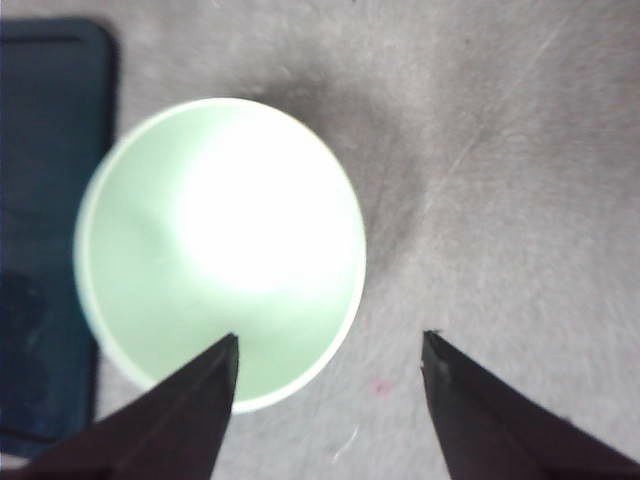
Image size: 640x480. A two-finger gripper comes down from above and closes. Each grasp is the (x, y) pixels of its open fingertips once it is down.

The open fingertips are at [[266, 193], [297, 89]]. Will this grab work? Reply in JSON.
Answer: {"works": true}

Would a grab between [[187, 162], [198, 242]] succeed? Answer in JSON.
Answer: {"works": false, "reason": "finger_hits_object"}

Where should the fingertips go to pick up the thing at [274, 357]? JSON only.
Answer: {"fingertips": [[229, 95], [234, 178]]}

